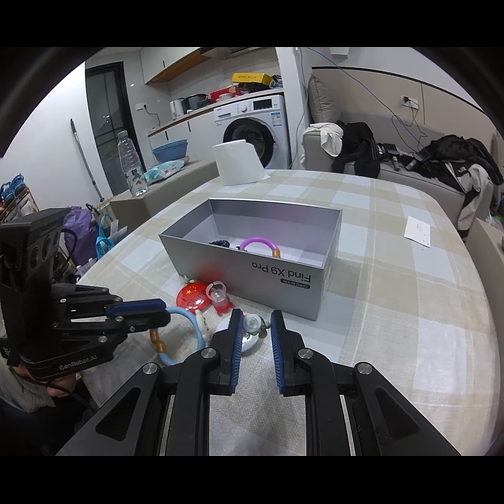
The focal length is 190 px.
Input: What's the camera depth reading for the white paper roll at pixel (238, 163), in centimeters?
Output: 46.1 centimeters.
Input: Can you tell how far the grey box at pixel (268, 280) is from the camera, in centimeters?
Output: 15.7 centimeters.
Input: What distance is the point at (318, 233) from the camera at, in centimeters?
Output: 21.5 centimeters.
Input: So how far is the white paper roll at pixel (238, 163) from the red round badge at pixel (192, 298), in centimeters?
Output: 40.3 centimeters.
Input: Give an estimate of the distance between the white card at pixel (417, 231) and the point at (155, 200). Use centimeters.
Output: 62.1 centimeters.
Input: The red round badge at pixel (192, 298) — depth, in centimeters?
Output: 19.8 centimeters.
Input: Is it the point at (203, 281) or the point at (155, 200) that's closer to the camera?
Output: The point at (203, 281).
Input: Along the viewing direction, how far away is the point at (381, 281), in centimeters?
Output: 18.5 centimeters.
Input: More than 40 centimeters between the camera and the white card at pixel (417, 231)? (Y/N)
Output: N.
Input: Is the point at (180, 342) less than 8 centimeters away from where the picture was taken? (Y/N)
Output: N.
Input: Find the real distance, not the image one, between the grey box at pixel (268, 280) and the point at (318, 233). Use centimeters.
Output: 9.7 centimeters.
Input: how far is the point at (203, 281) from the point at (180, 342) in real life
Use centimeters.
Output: 7.7 centimeters.
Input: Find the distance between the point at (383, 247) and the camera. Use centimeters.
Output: 22.6 centimeters.
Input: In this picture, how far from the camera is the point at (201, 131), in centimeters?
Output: 145.4 centimeters.
